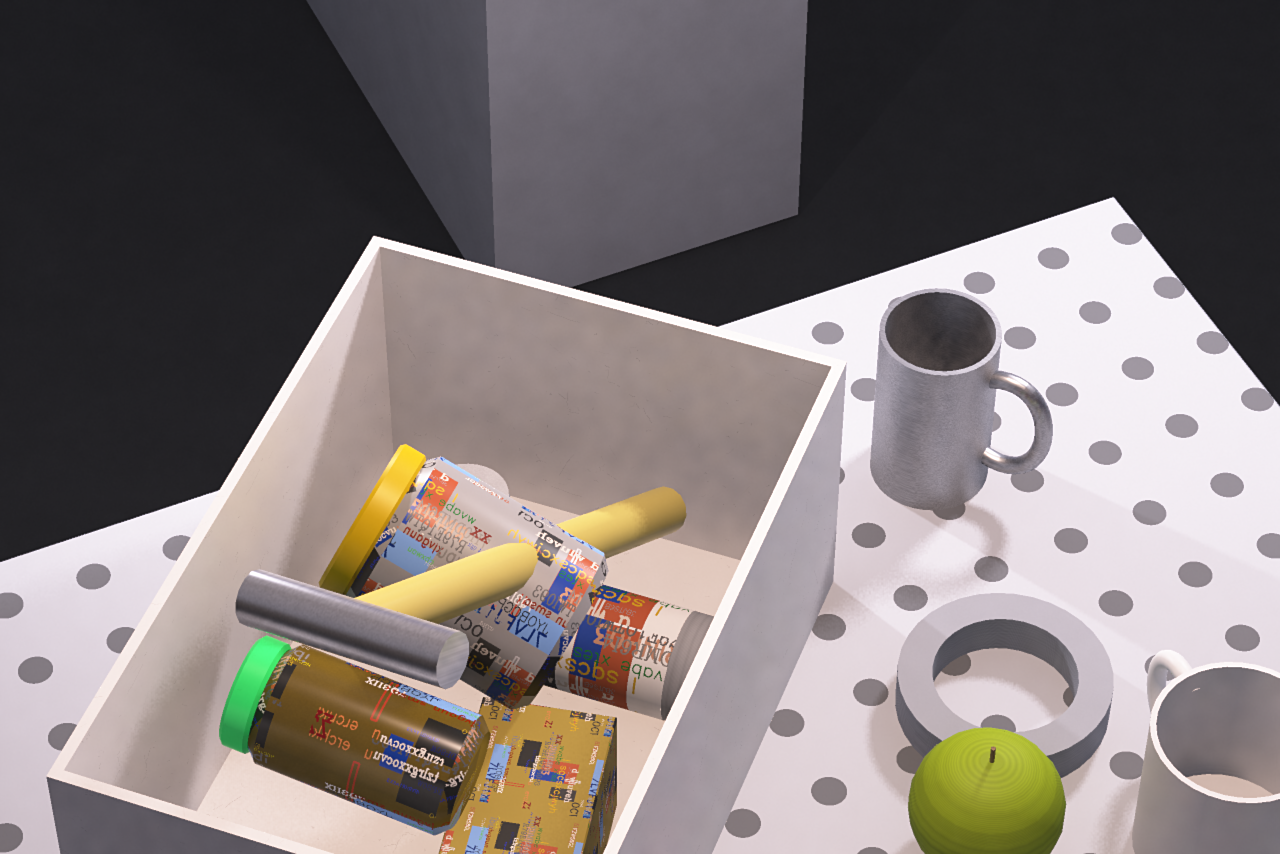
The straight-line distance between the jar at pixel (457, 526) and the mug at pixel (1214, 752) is 0.4m.
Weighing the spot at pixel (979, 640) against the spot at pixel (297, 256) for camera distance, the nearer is the spot at pixel (979, 640).
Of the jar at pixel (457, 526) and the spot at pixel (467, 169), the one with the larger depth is the spot at pixel (467, 169).
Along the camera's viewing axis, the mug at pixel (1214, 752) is 1.9m out.
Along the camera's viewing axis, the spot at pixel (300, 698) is 1.8m out.
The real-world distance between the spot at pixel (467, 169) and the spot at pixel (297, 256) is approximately 0.2m.
